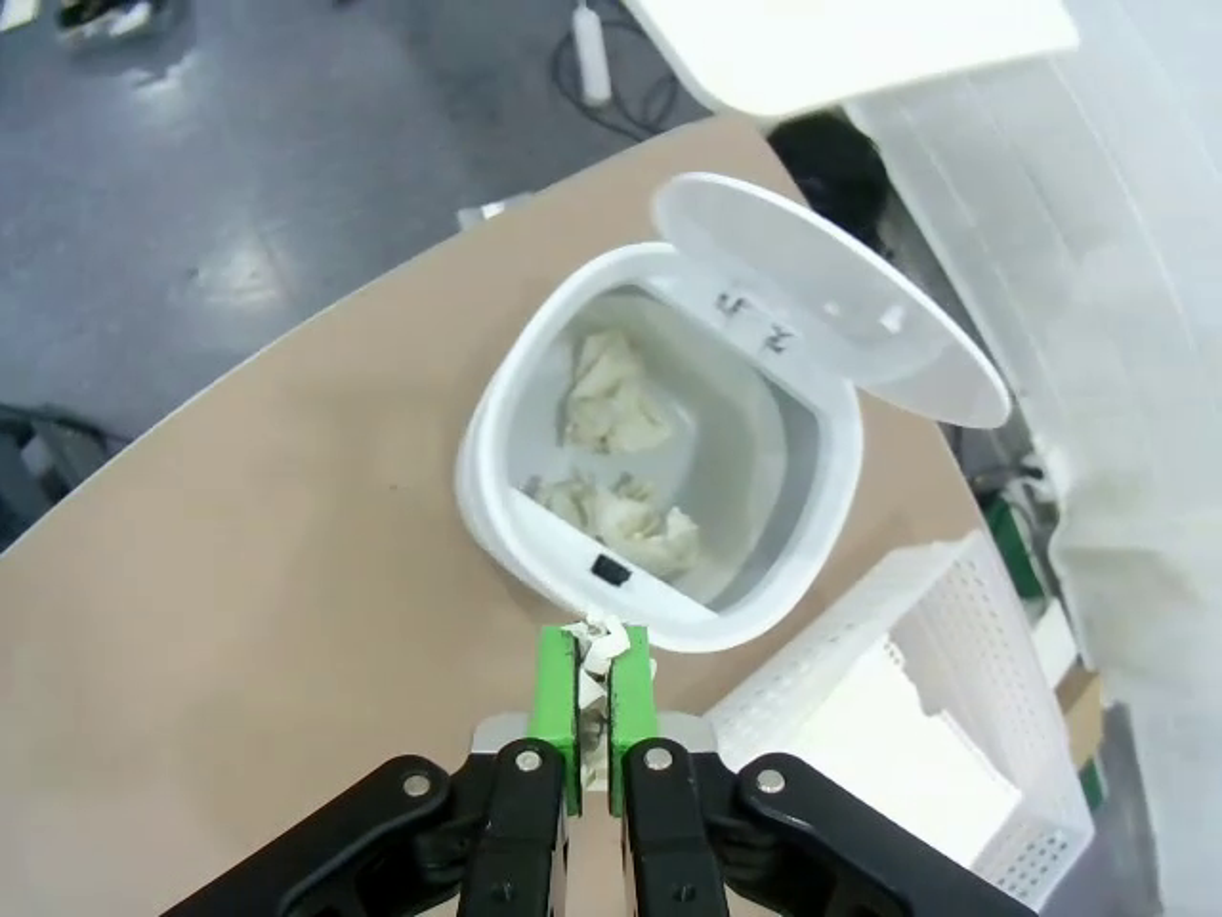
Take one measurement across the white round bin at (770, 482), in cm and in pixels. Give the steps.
Physical size ≈ 13.3 cm
Edges: (569, 279), (829, 550)
Size in the image = √((829 - 569)² + (550 - 279)²) = 376 px
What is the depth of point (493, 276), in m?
0.356
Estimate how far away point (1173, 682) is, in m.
1.346
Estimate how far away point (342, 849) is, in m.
0.079
